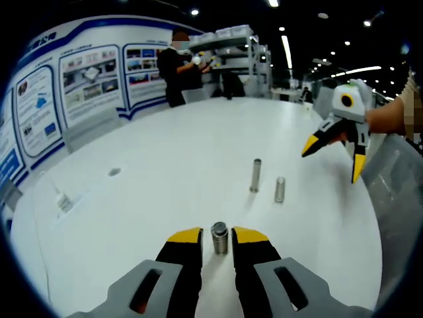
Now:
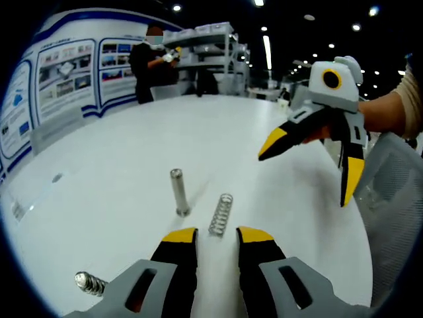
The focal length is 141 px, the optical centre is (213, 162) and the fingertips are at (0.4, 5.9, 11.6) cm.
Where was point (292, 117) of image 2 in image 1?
[321, 127]
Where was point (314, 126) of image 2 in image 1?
[336, 133]
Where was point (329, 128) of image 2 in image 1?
[346, 134]
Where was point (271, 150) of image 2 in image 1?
[308, 151]
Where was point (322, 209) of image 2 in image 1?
[341, 195]
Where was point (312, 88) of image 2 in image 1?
[334, 105]
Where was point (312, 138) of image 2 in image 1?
[335, 140]
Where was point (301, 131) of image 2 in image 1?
[327, 137]
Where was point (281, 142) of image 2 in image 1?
[315, 145]
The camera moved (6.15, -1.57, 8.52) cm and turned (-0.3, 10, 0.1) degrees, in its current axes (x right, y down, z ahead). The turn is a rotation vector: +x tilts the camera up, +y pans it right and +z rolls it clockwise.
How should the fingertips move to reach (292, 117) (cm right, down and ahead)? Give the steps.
Match in image 1: (321, 127)
Lens distortion: too large to triangulate
Estimated depth ~ 16.4 cm
Right of the camera ~ 10.8 cm
Down from the camera ~ -6.1 cm
From the fingertips = (right, down, depth) - fingertips = (10.8, -6.1, 16.4) - (0.4, 5.9, 11.6) = (10.4, -12.0, 4.8) cm
Between the fingers? no
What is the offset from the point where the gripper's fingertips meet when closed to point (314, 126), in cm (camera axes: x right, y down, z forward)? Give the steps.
Match in image 1: (336, 133)
Lens distortion: too large to triangulate
Estimated depth ~ 15.0 cm
Right of the camera ~ 13.7 cm
Down from the camera ~ -4.8 cm
From the fingertips = (right, down, depth) - fingertips = (13.7, -4.8, 15.0) - (0.4, 5.9, 11.6) = (13.3, -10.7, 3.4) cm
Between the fingers? no
